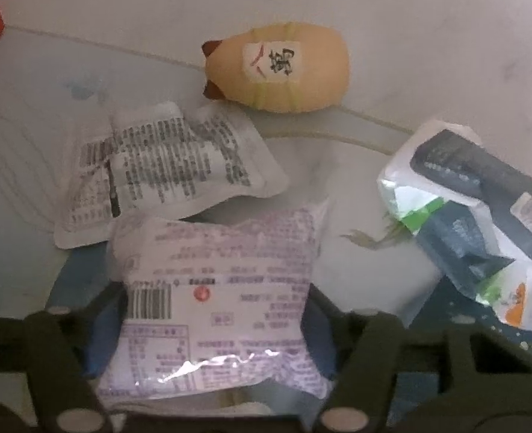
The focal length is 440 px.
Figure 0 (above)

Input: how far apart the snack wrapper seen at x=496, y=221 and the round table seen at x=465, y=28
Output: 221 mm
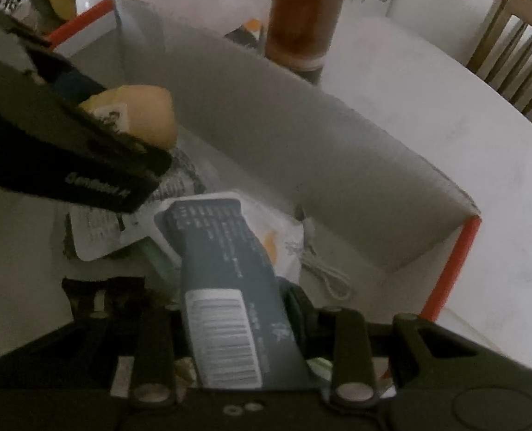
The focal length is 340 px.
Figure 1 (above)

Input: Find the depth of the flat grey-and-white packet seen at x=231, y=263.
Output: 107 mm
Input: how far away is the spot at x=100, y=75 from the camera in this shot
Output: 236 mm
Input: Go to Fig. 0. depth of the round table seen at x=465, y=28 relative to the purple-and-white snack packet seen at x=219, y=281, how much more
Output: 180 mm
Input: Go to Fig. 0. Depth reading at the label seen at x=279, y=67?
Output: 207 mm
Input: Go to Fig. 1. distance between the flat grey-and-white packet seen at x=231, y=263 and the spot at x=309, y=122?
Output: 108 mm
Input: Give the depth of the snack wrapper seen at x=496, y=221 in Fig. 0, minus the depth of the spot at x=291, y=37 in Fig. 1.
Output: -73 mm
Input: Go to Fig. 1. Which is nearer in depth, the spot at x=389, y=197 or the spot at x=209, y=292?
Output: the spot at x=209, y=292
